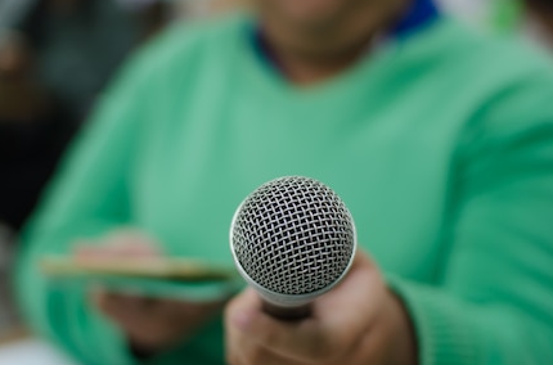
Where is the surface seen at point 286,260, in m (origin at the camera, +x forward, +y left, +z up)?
(0.31, 0.00, -0.03)

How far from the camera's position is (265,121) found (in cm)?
71

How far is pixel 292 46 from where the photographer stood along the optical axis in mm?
721

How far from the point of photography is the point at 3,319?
2532mm

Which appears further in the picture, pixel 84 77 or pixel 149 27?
pixel 149 27

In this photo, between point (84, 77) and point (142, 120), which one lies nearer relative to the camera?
point (142, 120)

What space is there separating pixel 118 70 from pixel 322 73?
6.95 ft

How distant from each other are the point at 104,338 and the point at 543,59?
1.44ft

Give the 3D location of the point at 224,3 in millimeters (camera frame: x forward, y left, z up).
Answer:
(2133, 128, 442)

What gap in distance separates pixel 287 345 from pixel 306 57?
15.8 inches

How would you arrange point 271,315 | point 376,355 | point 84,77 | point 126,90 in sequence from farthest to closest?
point 84,77
point 126,90
point 376,355
point 271,315

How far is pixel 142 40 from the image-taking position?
10.2 ft

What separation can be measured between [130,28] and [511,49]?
2.31 m

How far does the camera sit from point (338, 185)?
54 cm

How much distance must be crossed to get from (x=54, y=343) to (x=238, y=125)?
0.99 ft

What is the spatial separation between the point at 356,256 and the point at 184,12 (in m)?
4.21

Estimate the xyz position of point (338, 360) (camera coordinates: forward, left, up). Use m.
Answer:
(0.41, -0.03, -0.08)

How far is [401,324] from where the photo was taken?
0.47 meters

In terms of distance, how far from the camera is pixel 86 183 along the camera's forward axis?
2.86 feet

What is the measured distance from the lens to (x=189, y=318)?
0.68 metres

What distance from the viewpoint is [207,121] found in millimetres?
768

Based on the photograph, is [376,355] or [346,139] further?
[346,139]

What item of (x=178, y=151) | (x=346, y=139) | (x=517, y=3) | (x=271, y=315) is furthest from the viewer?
(x=517, y=3)
